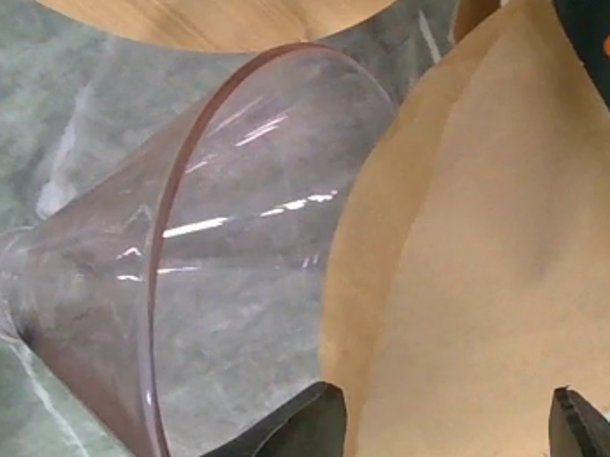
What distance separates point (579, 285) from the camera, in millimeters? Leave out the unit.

161

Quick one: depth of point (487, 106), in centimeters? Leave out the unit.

13.9

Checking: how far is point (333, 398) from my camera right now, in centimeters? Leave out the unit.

13.8

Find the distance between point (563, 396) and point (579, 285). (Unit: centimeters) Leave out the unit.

4.2

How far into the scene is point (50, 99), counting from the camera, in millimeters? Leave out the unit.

208

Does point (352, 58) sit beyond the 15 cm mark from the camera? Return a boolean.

true

